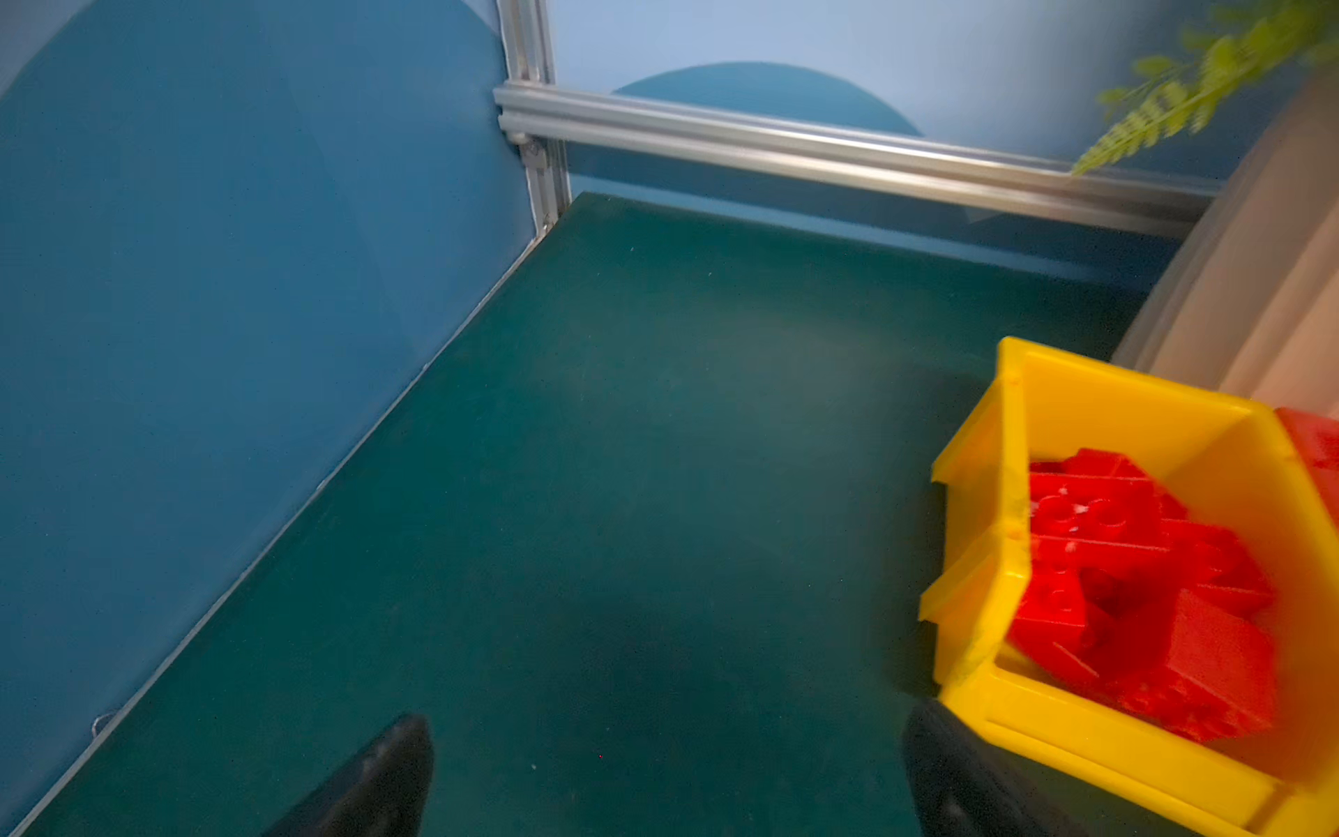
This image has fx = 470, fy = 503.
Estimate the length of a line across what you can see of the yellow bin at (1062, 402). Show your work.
Real span ≈ 17.5 cm
Edges: (1129, 372), (1129, 799)
Span in pixels = 799 - 372 = 427 px
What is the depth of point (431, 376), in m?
0.334
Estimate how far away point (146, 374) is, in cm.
22.2
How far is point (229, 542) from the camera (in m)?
0.267
